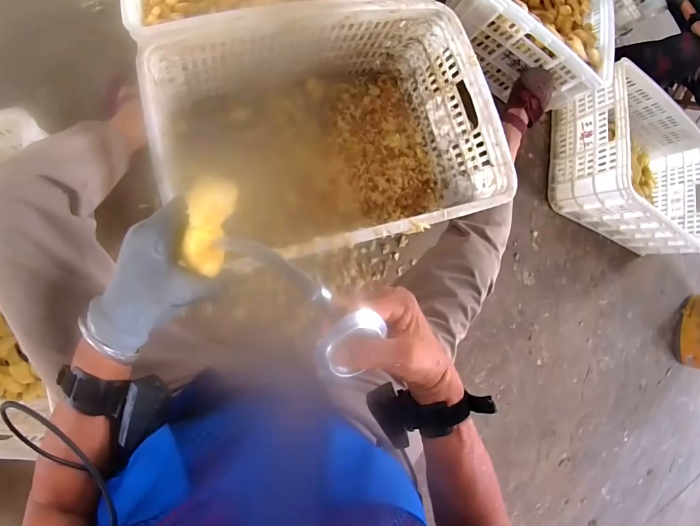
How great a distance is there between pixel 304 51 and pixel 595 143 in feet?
2.32

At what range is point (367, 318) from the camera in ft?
1.08

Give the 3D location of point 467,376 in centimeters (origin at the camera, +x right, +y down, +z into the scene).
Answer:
(27.7, 25.6, 91.2)

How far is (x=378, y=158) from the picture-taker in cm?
81.8

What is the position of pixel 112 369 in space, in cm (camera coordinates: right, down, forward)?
(-19.2, 9.0, 29.4)

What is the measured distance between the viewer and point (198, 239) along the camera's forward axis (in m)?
0.30

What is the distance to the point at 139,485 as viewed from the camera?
0.25 meters

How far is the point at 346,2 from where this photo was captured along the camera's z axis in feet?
1.79

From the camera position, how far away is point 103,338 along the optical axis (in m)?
0.28

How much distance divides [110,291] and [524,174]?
96.7 centimetres

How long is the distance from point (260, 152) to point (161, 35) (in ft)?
1.02

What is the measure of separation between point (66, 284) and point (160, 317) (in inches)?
5.86

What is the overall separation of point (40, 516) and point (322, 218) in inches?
25.97

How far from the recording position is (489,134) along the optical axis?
629 millimetres

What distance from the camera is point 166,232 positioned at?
0.29 metres

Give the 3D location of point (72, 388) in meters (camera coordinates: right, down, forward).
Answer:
(-0.223, 0.107, 0.277)

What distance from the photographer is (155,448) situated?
267 millimetres
